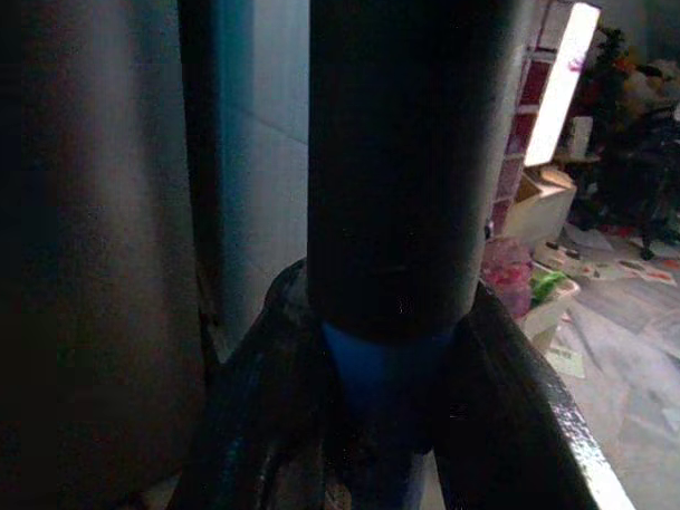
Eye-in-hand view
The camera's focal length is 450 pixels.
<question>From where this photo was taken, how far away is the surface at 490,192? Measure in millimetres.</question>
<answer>60 mm</answer>
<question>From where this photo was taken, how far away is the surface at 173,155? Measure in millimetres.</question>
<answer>604 mm</answer>
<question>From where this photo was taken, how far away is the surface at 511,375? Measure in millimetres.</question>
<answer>61 mm</answer>
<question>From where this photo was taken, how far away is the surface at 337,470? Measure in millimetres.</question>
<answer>75 mm</answer>
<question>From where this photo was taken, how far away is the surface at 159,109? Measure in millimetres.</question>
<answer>568 mm</answer>
